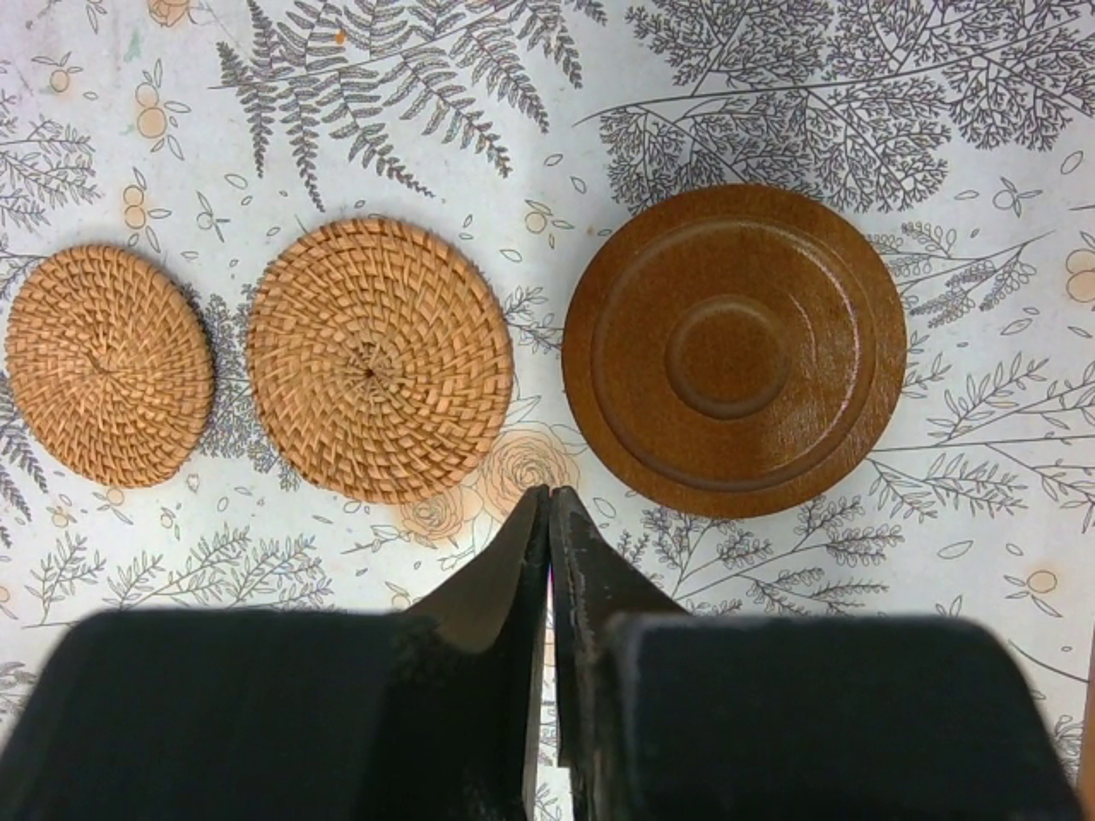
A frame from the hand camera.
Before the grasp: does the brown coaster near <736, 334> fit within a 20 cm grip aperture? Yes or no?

Yes.

